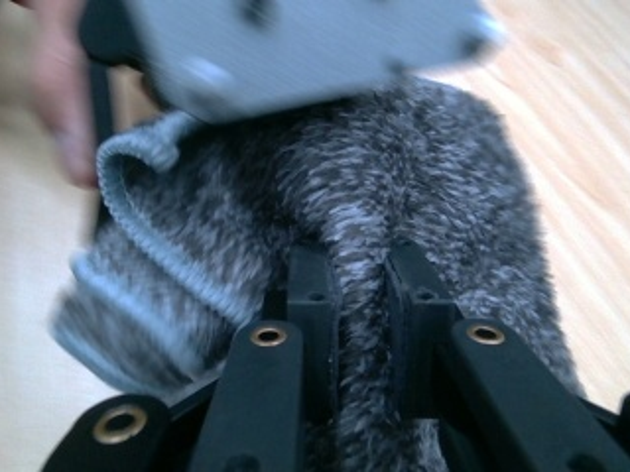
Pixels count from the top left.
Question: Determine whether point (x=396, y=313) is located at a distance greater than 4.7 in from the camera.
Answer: No.

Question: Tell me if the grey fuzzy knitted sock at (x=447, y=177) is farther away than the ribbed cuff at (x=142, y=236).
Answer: Yes.

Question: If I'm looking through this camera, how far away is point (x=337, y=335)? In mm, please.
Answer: ~81 mm.

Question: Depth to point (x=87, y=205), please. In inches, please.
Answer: ~8.4 in.

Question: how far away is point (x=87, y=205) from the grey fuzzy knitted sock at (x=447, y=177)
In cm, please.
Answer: ~18.0 cm.

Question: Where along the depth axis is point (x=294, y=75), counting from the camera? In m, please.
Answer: ~0.076 m.

